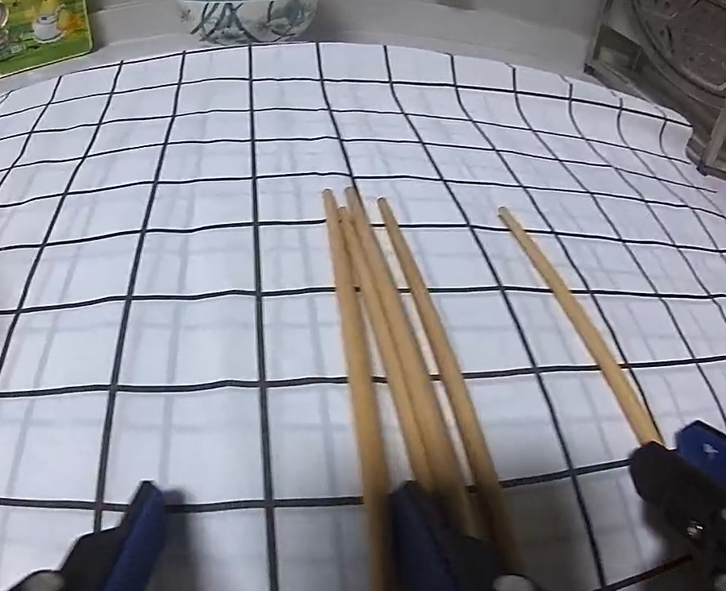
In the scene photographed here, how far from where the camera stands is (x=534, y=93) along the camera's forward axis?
0.33 m

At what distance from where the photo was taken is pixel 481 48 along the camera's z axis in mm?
464

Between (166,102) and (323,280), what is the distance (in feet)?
0.60

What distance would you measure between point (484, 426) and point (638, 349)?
8.8 centimetres

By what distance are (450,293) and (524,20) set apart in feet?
1.46

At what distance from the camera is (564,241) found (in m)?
0.22

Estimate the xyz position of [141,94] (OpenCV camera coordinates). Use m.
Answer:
(-0.136, -0.136, 0.274)

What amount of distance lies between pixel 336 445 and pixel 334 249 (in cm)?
8.2

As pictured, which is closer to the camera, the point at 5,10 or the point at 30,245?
the point at 30,245

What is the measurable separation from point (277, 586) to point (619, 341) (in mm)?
159

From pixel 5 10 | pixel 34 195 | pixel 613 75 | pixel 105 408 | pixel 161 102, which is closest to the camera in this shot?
pixel 105 408

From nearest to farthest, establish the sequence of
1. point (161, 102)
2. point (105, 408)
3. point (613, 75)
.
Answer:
point (105, 408) → point (161, 102) → point (613, 75)

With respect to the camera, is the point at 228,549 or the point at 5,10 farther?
the point at 5,10

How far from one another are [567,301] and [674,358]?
0.06 m

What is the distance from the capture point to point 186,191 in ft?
0.68

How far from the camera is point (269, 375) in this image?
145mm

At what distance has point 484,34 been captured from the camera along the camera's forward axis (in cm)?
46.3

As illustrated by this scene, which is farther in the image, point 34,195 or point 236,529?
point 34,195

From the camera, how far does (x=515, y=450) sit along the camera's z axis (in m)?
0.14

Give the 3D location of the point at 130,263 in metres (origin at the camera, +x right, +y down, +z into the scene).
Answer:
(-0.089, -0.014, 0.172)

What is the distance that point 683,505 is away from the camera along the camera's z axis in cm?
10.6

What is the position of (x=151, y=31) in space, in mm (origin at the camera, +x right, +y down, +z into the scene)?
(-192, -271, 398)

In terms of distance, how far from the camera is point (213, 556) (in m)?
0.10
